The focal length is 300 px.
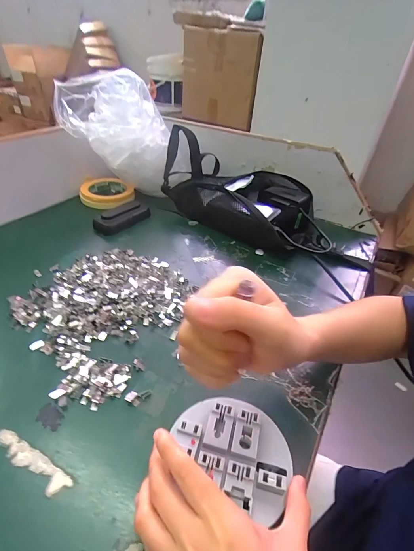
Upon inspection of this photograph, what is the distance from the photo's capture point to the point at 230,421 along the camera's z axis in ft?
0.867

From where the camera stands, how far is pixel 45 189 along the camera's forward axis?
79.0 cm

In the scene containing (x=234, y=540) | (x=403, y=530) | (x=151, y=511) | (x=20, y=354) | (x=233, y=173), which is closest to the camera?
(x=234, y=540)

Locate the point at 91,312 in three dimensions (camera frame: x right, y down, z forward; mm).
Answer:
(-140, 45, 367)

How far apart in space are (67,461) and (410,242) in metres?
1.377

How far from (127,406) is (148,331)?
0.312 ft

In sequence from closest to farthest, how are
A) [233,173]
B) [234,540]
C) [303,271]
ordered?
[234,540] < [303,271] < [233,173]

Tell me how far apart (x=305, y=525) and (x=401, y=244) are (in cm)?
132.0

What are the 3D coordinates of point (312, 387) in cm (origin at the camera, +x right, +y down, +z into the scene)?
(11.1, 11.8, 31.8)

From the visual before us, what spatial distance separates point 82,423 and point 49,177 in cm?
68.3

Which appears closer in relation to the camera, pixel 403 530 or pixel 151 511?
pixel 151 511

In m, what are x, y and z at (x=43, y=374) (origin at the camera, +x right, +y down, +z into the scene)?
(-0.168, 0.102, 0.311)

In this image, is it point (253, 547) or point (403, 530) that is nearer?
point (253, 547)

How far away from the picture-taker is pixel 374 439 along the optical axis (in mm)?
696

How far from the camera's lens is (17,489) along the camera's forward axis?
0.233 meters

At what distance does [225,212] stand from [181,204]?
0.110m

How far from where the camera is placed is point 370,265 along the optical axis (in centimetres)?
50.9

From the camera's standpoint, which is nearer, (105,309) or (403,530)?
(403,530)

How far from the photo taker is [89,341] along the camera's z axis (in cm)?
34.4

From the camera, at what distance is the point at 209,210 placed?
55.1cm

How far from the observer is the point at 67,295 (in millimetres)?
388

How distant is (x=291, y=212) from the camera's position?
0.520m

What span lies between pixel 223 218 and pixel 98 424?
375mm
